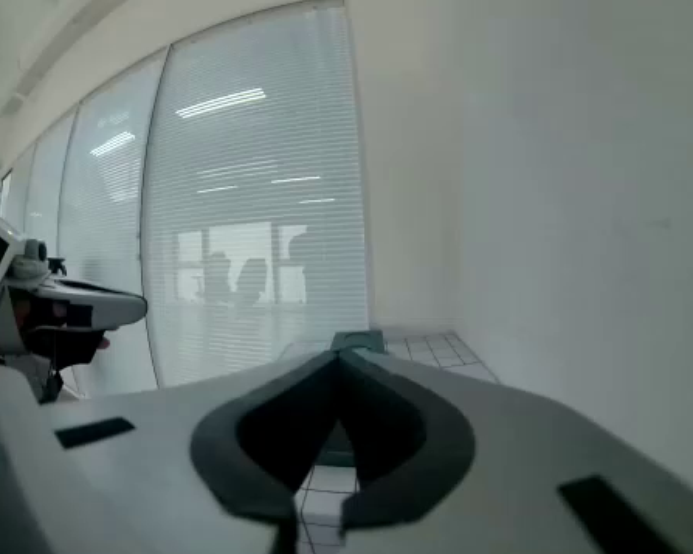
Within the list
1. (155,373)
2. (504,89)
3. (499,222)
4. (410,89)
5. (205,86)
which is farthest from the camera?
(155,373)

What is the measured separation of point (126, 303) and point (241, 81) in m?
1.07

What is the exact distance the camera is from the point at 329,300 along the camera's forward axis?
2.687 feet

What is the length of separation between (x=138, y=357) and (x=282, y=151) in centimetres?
120.0

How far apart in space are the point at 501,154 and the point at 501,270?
0.24 m

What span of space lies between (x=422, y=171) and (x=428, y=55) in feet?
1.50

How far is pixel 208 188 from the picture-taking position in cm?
82.1

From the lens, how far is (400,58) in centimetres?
66.3

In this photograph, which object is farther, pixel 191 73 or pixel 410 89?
pixel 191 73

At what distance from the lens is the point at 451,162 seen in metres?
0.64

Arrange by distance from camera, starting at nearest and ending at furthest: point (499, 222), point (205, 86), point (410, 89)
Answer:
point (499, 222) → point (410, 89) → point (205, 86)

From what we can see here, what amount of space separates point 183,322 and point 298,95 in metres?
1.07

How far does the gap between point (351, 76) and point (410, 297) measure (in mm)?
856

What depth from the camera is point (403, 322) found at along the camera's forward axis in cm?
79.2

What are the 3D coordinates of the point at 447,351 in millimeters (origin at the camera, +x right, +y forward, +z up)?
(294, 660, -224)

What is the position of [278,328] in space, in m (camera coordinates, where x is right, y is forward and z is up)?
(-0.252, 0.855, -0.194)

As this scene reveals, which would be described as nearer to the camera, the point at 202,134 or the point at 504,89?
the point at 504,89

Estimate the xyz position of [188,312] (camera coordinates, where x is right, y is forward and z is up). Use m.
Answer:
(-0.675, 0.899, -0.171)

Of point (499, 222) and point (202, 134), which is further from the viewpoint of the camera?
point (202, 134)

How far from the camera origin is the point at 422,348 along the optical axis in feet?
2.30

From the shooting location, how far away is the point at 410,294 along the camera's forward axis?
2.553 ft

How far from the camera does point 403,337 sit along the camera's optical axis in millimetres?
799

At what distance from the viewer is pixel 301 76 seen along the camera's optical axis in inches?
28.36
